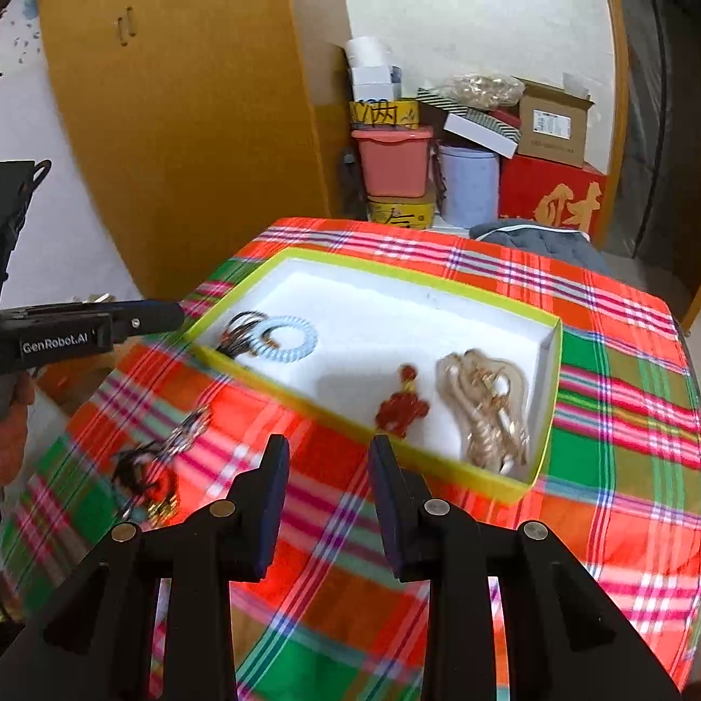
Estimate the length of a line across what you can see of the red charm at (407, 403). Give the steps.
Physical size ≈ 2.6 cm
Edge pixels: (391, 395), (427, 413)
Size in pixels = √((427 − 391)² + (413 − 395)²) = 40 px
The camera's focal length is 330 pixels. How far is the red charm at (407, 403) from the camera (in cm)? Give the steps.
Depth = focal length × physical size ÷ size in pixels = 330 × 2.6 ÷ 40 = 21.4 cm
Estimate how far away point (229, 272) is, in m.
0.388
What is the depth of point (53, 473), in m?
0.221
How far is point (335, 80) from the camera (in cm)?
62.4
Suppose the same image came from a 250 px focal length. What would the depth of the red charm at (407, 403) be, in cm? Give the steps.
Depth = focal length × physical size ÷ size in pixels = 250 × 2.6 ÷ 40 = 16.2 cm
